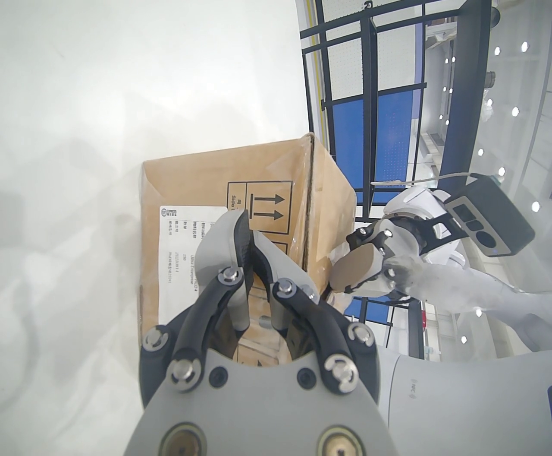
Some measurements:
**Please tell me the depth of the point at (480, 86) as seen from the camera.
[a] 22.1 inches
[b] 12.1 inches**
a

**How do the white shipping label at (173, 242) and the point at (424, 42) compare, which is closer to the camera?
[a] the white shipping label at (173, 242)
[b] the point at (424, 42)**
a

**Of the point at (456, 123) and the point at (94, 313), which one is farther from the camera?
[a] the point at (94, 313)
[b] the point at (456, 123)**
b

